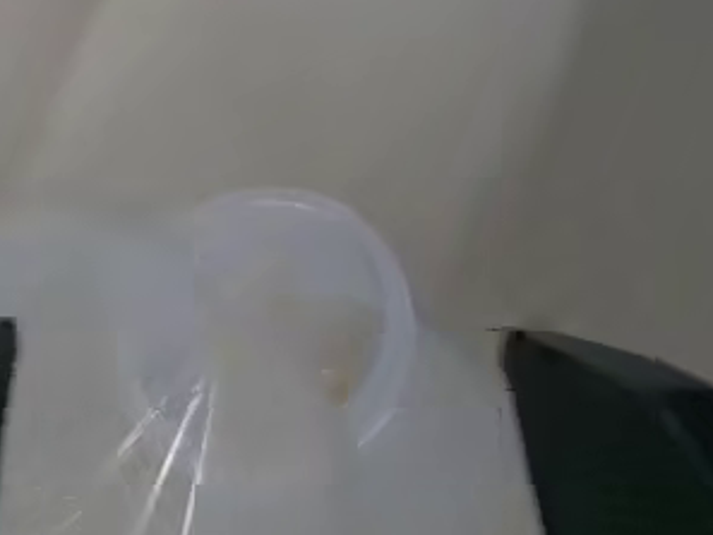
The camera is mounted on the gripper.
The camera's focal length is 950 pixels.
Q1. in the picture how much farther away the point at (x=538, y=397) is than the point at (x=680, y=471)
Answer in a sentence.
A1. The depth gap between the point at (x=680, y=471) and the farther point at (x=538, y=397) is 1.0 inches.

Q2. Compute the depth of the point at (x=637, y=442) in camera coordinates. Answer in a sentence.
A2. In camera coordinates, the point at (x=637, y=442) has a depth of 3.1 inches.

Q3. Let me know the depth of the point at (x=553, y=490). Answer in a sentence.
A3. The camera sees the point at (x=553, y=490) at a depth of 3.7 inches.

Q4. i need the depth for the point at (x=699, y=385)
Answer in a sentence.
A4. The z-distance from the camera to the point at (x=699, y=385) is 3.3 inches.

